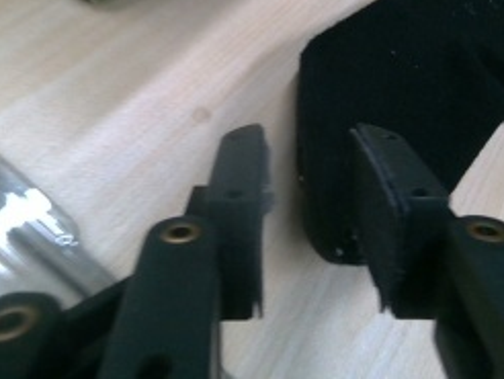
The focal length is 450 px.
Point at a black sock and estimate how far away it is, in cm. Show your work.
Pixel: (412, 68)
Edge pixels: (347, 20), (478, 150)
Span in the image = √((478 − 347)² + (150 − 20)²) = 185 px
Actual span ≈ 7.7 cm
Depth = focal length × actual span ÷ span in the image = 450 × 7.7 ÷ 185 = 18.7 cm
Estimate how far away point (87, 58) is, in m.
0.138
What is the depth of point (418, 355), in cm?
14.3
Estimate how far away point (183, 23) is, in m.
0.158
